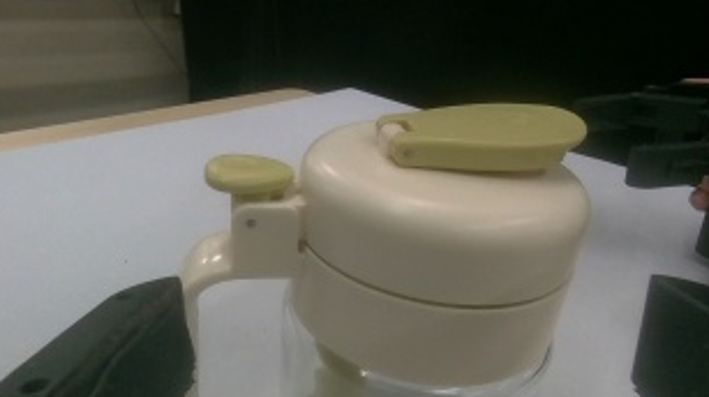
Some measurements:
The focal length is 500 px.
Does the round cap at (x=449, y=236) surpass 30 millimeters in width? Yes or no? yes
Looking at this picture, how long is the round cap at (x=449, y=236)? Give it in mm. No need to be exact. Maybe 69 millimeters.
